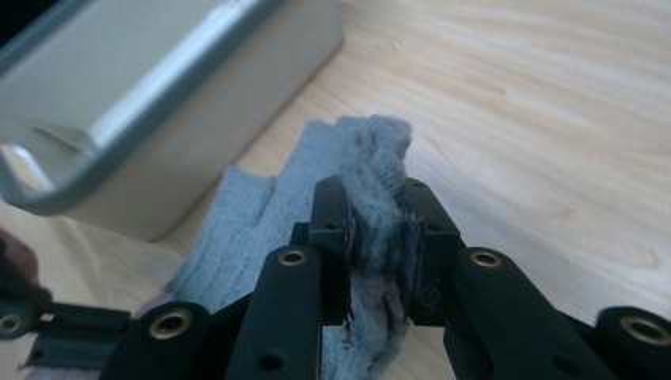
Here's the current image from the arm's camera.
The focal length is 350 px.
Q: Give the depth of the tub @ (159, 95) relative to the camera. (Unit: centimetres) No need to be exact. Spell it out. Not visible? Then just say 'absent'.
A: nineteen centimetres
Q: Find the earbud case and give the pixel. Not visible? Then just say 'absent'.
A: absent
